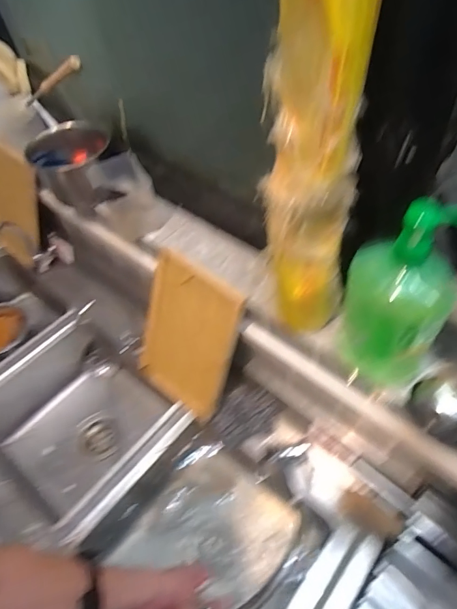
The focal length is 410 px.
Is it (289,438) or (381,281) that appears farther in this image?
(289,438)

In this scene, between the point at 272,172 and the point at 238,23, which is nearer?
the point at 272,172

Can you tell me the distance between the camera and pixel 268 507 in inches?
31.56

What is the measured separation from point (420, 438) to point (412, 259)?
30.2 cm

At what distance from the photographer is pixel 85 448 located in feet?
3.250

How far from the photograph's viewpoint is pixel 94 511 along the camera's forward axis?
0.733 m

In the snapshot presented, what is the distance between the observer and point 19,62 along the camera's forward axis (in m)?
0.908

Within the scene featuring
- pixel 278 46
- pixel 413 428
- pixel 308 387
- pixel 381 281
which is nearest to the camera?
pixel 278 46

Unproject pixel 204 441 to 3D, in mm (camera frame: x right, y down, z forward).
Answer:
(-44, 280, 856)

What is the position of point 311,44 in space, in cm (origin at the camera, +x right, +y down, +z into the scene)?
(7.4, -22.6, 35.4)

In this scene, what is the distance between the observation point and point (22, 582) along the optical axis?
42.6cm

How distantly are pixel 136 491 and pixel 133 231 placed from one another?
0.492 metres

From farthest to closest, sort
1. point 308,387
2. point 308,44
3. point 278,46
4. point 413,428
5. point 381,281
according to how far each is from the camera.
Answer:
point 308,387 > point 413,428 > point 381,281 > point 278,46 > point 308,44

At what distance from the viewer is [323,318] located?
0.598 metres

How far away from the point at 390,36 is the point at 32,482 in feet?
3.355

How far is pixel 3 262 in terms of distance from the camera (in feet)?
3.991

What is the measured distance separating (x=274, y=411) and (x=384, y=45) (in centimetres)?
59.9

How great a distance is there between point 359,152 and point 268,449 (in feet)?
1.839

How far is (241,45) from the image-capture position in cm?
64.7

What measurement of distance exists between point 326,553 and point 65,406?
689mm

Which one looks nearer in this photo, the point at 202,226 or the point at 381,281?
the point at 381,281

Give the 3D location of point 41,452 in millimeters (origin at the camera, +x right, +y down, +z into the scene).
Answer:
(-419, 336, 983)

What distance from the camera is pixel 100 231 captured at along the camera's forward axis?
0.914 metres
